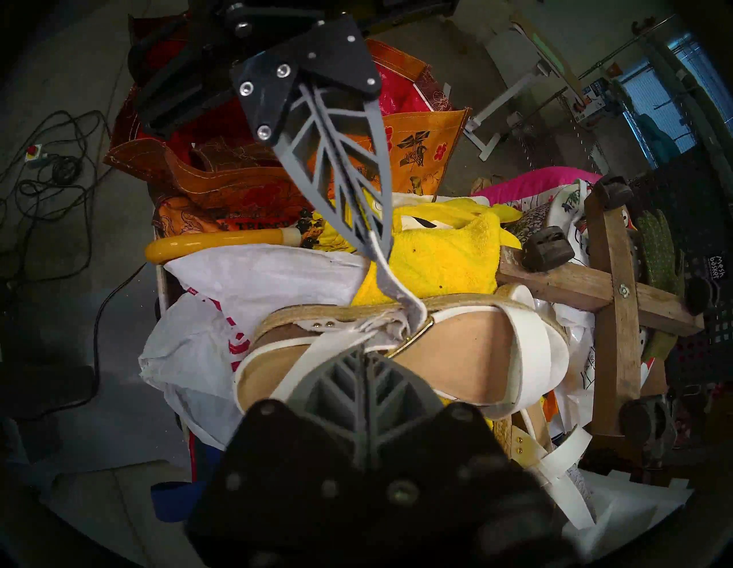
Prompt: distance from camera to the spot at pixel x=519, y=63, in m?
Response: Approximately 2.339 m.

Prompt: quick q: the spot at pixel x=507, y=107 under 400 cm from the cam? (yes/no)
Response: yes

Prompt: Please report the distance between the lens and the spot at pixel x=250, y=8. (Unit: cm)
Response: Its depth is about 7.3 cm.

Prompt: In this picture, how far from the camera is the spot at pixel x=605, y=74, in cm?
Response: The camera is 142.7 cm from the spot at pixel x=605, y=74.

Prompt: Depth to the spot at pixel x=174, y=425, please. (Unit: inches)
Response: The depth is 29.8 in.

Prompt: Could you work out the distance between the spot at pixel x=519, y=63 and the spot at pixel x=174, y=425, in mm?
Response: Close to 3675 mm.

